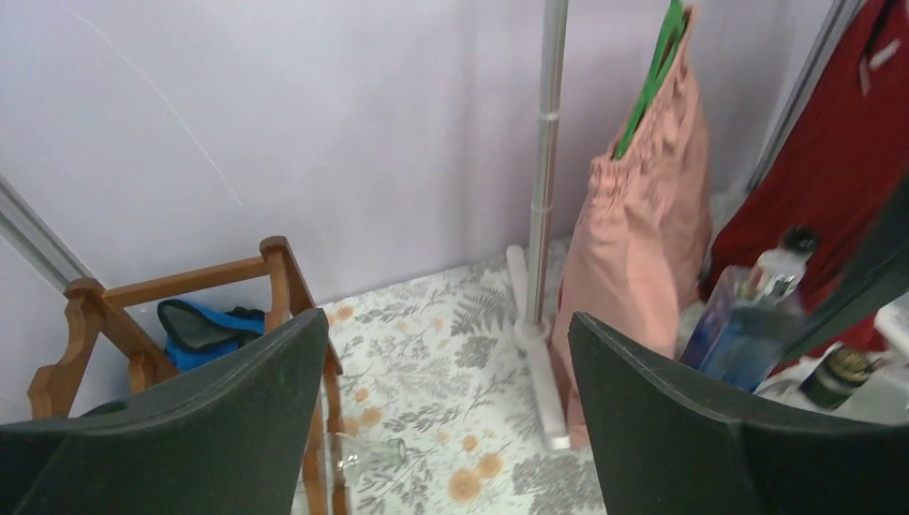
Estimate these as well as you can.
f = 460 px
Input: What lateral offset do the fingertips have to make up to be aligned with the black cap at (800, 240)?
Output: right by 32.7 centimeters
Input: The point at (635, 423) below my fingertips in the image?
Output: yes
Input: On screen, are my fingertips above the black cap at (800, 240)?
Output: no
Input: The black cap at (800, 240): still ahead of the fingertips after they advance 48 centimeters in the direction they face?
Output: no
